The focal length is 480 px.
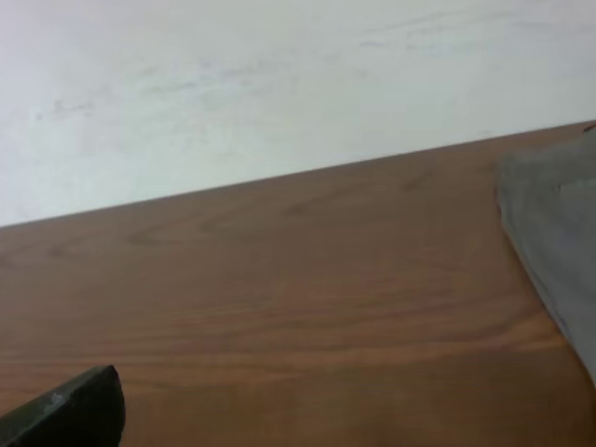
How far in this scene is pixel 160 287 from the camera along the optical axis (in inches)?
18.96

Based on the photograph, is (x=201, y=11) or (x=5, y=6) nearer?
(x=201, y=11)

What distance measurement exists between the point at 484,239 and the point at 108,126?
0.480 m

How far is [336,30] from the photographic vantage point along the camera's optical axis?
53.0 centimetres

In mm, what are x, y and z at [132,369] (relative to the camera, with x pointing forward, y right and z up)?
(390, -128, -114)

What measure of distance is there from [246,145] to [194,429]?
378mm

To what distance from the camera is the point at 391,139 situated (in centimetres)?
58.3

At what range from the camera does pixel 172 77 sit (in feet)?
1.933

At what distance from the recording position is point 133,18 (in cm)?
56.2

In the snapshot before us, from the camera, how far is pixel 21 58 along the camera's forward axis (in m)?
0.609

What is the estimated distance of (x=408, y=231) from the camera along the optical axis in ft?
1.460

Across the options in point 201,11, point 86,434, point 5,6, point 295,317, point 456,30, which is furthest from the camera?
point 5,6

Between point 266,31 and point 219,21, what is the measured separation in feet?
0.175

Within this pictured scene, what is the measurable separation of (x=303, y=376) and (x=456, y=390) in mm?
104

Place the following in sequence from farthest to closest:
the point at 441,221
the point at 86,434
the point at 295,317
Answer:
1. the point at 441,221
2. the point at 295,317
3. the point at 86,434

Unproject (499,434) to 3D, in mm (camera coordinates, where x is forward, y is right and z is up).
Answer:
(250, 110, -116)

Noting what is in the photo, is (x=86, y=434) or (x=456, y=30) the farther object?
(x=456, y=30)

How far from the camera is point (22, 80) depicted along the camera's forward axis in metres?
0.623

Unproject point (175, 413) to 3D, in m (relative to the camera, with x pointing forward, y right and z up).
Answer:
(0.337, -0.082, -0.130)

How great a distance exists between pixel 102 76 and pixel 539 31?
19.90 inches

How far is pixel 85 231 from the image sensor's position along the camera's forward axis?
2.145ft

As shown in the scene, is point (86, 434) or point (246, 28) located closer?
point (86, 434)

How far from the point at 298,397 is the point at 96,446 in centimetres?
23.7
